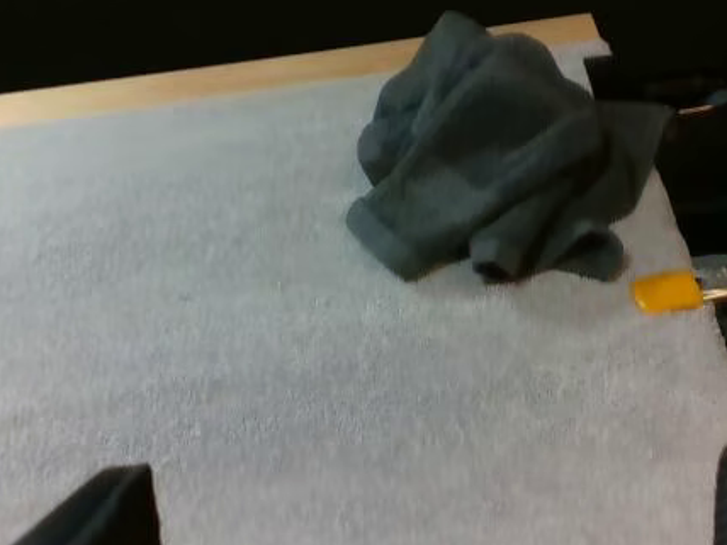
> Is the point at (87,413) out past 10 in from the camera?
yes
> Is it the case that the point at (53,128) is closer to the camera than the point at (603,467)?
no
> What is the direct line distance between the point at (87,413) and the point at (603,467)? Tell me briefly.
roughly 10.6 in
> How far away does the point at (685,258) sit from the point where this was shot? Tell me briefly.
I'd estimate 23.0 in.
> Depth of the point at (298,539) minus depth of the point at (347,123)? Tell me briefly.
I'd say -10.0 in.
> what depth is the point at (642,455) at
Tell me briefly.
Roughly 19.2 in.
